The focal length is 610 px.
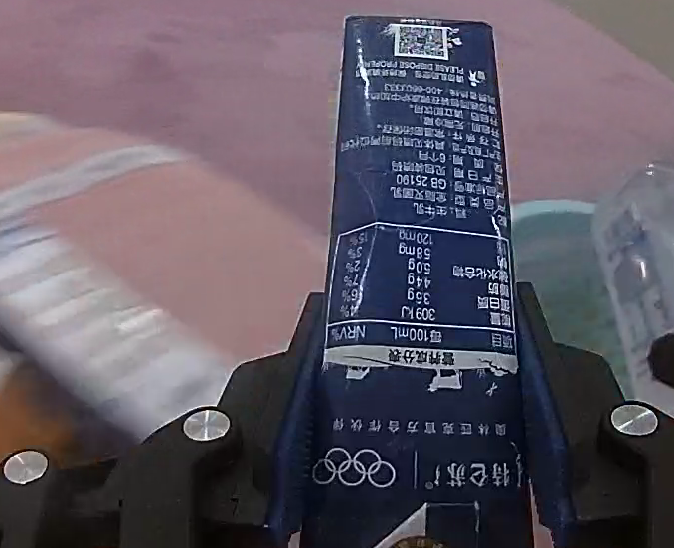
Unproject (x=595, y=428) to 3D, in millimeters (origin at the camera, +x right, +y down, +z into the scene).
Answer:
(37, 24, 83)

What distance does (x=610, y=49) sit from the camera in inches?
45.80

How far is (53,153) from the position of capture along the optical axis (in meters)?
0.319

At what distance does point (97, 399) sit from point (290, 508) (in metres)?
0.134

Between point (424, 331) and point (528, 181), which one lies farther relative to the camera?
point (528, 181)

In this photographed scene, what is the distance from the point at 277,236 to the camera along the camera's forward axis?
1.074 ft

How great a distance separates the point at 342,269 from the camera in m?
0.114

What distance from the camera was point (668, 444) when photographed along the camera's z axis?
7.2cm

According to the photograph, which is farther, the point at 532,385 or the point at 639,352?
the point at 639,352

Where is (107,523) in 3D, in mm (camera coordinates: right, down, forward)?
(-33, 36, 78)

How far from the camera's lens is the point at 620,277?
0.750 feet

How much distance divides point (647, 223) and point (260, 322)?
0.583ft

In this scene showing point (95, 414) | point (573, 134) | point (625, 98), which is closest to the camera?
point (95, 414)

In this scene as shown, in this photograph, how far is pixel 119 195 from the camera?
1.032 ft

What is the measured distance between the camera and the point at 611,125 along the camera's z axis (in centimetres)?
91.0

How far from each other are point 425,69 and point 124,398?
14.7cm

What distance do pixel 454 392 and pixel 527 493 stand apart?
2.2 centimetres

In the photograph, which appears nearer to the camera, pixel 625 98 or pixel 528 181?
pixel 528 181

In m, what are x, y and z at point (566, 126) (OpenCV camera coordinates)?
(0.349, -0.219, 0.868)

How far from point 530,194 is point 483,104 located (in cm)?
63.8

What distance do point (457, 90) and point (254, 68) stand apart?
0.725m

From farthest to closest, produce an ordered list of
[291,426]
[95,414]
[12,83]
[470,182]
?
[12,83]
[95,414]
[470,182]
[291,426]

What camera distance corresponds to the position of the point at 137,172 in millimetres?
328
